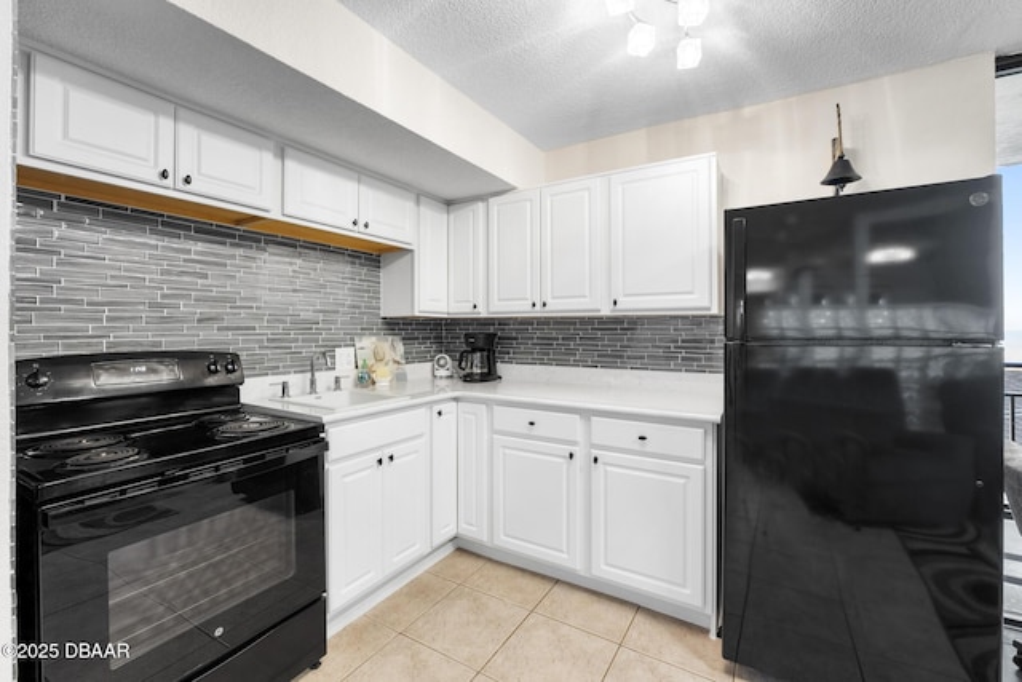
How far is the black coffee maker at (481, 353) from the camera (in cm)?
297.5
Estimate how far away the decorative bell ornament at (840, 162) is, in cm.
194.5
